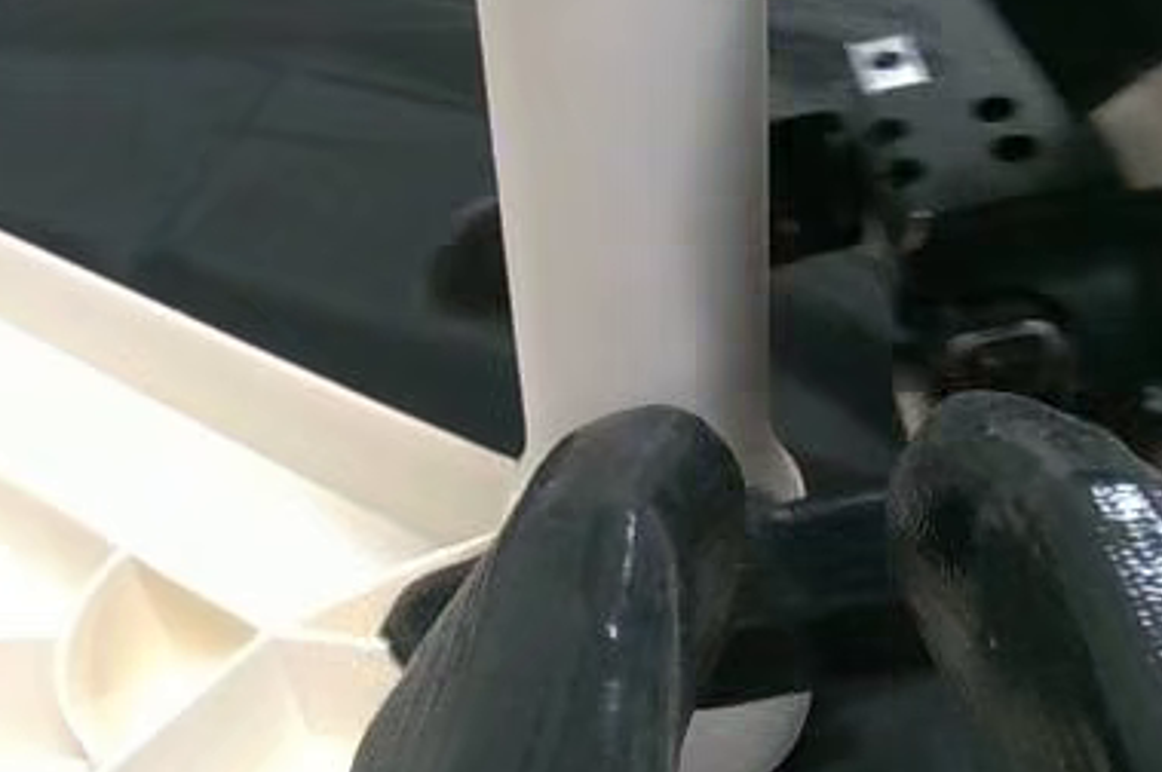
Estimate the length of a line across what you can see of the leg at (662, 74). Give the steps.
Real span ≈ 3.3 cm
Opposite edges: (490, 82), (765, 70)
Span in the image = √((765 - 490)² + (82 - 70)²) = 275 px
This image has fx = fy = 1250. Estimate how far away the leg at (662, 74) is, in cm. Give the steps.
Depth = focal length × real span / span in the image = 1250 × 3.3 / 275 = 15.0 cm
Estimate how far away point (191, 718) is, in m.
0.180
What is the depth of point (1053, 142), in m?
0.158
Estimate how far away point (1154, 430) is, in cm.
15.8
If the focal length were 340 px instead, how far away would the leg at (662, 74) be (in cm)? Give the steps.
Depth = focal length × real span / span in the image = 340 × 3.3 / 275 = 4.1 cm
